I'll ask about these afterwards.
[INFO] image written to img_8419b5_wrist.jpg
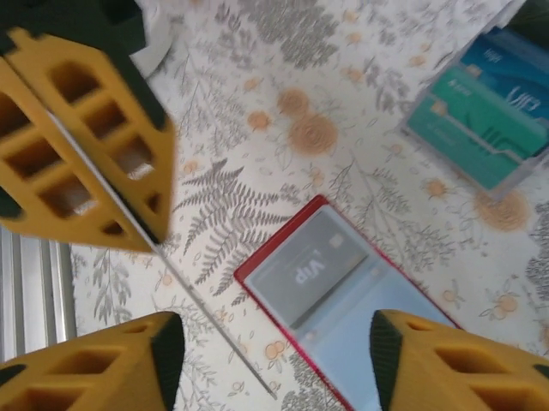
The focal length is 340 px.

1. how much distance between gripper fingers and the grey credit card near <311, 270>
0.19 meters
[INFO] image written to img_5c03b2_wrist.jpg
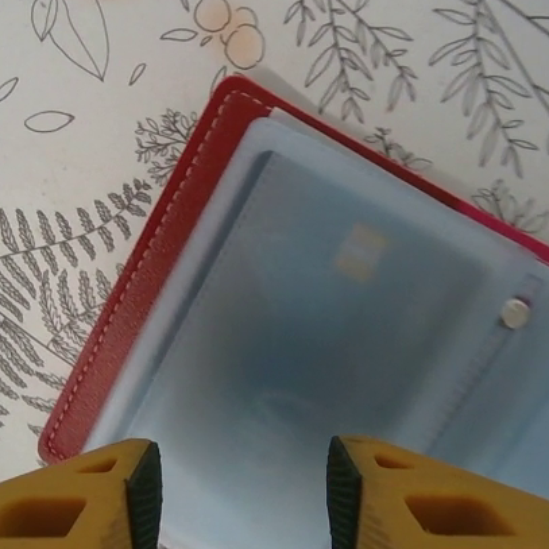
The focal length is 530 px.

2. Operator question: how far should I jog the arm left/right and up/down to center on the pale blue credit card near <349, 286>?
right: 0.02 meters and up: 0.02 meters
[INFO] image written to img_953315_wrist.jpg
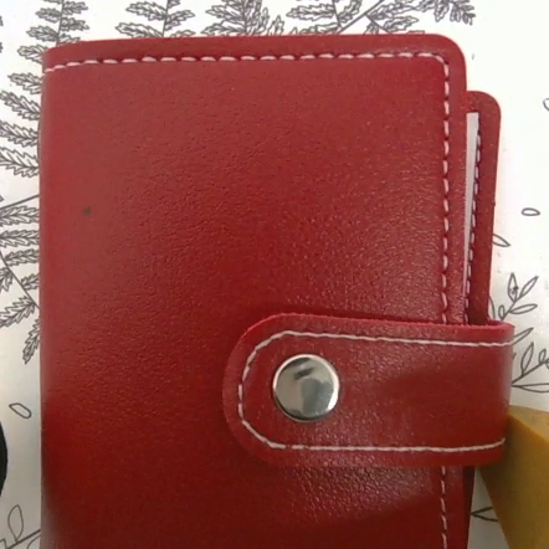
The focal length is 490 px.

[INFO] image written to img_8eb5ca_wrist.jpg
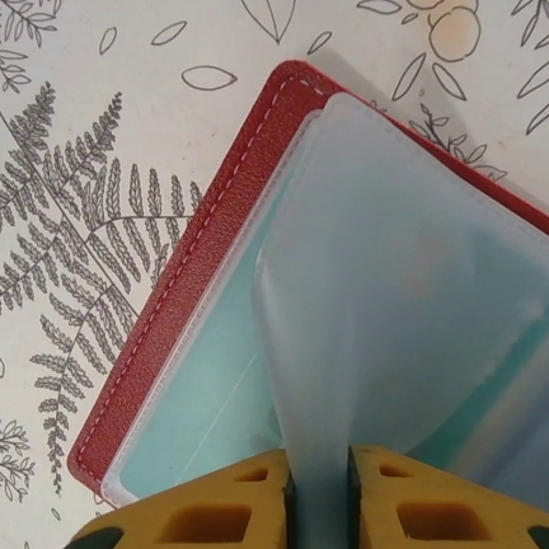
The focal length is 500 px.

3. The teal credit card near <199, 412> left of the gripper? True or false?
true
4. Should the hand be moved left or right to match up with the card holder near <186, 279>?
left
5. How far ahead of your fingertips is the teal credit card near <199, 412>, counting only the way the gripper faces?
0.02 meters
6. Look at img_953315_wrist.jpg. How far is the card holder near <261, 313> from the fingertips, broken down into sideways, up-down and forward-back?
right: 0.00 meters, up: 0.03 meters and back: 0.01 meters
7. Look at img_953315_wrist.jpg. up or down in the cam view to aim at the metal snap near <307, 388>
up
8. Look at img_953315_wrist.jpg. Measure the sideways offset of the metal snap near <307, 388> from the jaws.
right: 0.01 meters
